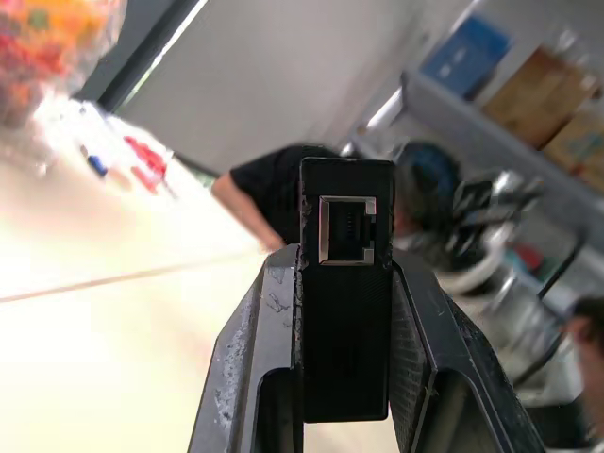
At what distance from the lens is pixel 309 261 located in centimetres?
8.2

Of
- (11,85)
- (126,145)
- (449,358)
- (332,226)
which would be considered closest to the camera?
(449,358)

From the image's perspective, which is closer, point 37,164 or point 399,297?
point 399,297

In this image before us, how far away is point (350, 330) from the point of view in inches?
3.19

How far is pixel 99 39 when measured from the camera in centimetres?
32.1

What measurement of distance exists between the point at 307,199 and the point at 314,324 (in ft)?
0.09

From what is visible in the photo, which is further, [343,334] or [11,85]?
[11,85]

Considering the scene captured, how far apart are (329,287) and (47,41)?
332 millimetres

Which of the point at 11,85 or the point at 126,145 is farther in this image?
the point at 126,145

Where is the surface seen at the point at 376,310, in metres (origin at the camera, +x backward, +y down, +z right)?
(-0.081, 0.018, 0.016)

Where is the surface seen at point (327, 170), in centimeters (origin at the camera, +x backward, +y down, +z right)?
(-8.5, -1.3, 0.6)

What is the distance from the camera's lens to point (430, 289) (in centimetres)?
7.7

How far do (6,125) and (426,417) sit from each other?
37.2cm

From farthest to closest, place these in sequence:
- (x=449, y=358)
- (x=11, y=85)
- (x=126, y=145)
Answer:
(x=126, y=145) > (x=11, y=85) > (x=449, y=358)

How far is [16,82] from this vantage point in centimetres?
28.8

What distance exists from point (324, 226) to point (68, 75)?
35.2 cm

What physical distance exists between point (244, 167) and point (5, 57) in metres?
0.68

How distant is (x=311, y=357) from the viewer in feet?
0.27

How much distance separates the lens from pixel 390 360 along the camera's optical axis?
3.19 inches

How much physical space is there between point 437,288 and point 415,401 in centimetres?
2.4

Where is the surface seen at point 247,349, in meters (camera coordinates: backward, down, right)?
(-0.062, 0.020, -0.009)

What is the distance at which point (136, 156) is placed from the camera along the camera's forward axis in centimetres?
51.1

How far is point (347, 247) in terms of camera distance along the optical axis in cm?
8.2
